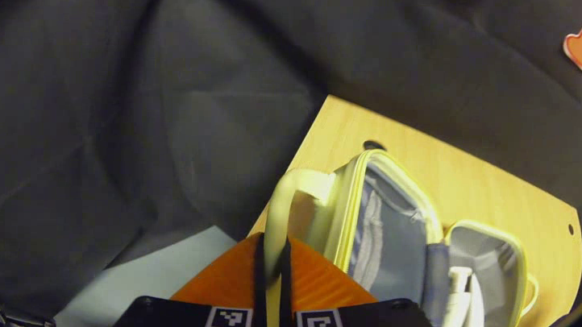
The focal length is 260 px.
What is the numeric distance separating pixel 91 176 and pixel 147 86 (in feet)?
0.940

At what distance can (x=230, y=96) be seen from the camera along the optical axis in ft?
2.020

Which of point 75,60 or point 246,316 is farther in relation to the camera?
point 75,60

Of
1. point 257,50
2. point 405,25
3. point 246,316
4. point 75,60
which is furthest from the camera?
point 257,50

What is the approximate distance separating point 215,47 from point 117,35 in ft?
0.763

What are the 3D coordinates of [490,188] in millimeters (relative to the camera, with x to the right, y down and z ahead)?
(540, 97, 544)

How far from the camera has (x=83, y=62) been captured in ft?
1.054

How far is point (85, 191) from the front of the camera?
48.6 centimetres

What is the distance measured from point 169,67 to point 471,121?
2.422 ft

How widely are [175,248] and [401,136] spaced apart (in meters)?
0.981

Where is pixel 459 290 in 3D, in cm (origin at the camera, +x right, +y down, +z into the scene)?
(28.1, 25.2, 31.3)

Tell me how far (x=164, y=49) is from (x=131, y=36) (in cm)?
9.2

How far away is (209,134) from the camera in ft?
2.154

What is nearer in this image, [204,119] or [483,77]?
[483,77]

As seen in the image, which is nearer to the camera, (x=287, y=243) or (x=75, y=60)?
(x=287, y=243)

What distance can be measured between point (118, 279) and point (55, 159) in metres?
0.751

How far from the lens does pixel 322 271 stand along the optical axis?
0.370ft

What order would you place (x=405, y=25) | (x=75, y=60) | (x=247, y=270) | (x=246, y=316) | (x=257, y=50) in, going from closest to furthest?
(x=246, y=316)
(x=247, y=270)
(x=75, y=60)
(x=405, y=25)
(x=257, y=50)

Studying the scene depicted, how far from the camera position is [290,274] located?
0.362 feet

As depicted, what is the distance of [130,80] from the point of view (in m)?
0.449

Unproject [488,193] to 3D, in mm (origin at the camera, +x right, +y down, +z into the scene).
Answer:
(522, 111, 532)

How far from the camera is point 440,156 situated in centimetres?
58.8

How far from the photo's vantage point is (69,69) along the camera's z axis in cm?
30.4
